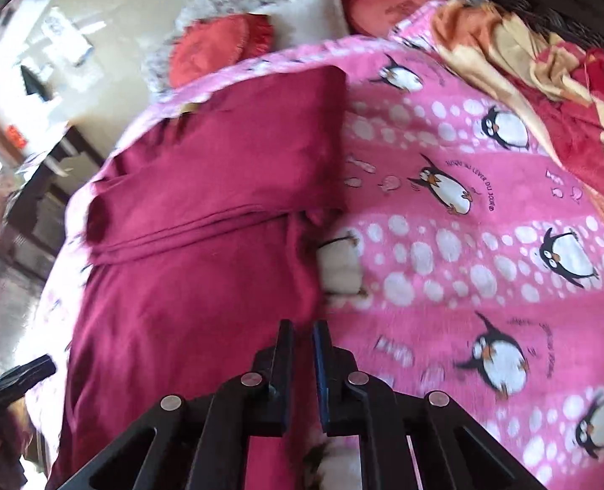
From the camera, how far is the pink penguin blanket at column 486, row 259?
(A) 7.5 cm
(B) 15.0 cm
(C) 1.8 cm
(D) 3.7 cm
B

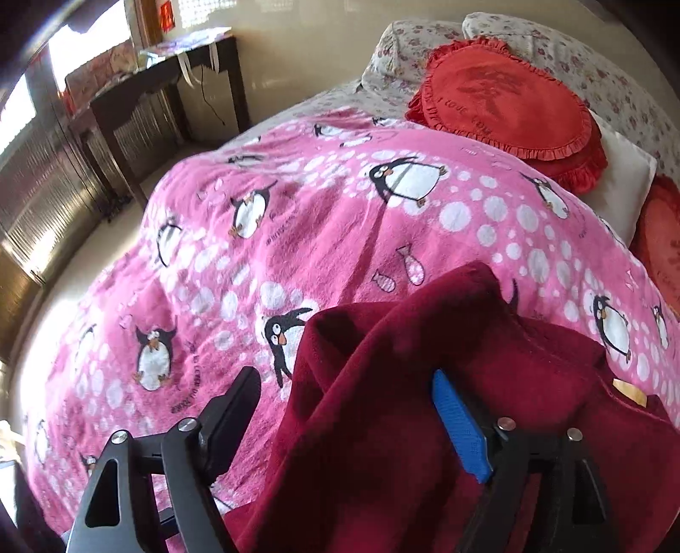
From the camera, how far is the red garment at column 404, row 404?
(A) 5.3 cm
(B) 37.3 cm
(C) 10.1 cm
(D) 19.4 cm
C

